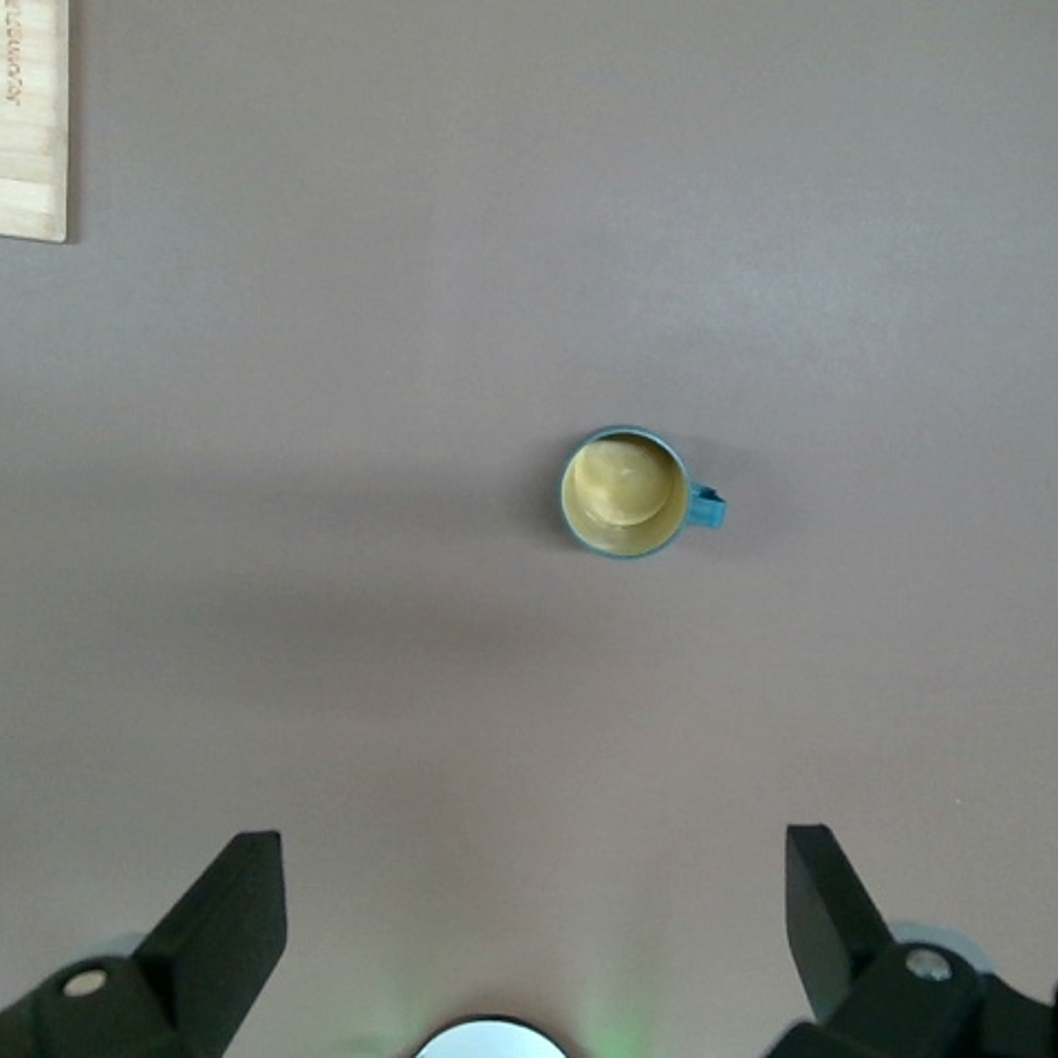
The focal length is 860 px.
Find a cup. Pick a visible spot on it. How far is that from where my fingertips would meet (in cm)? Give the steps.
Where the fingertips would meet: pixel (535, 843), depth ≈ 16.4 cm
Cup: pixel (627, 490), depth ≈ 61.0 cm
Forward = object depth - fingertip depth = 61.0 - 16.4 = 44.6 cm
Right of the fingertips ≈ 3.6 cm
Down from the fingertips ≈ -9.0 cm
Straight-line distance = sqrt(forward^2 + right^2 + down^2) = sqrt(44.6^2 + 3.6^2 + (-9.0)^2) = 45.6 cm
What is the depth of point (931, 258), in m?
0.578
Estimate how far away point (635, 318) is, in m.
0.594
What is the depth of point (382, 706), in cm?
65.5
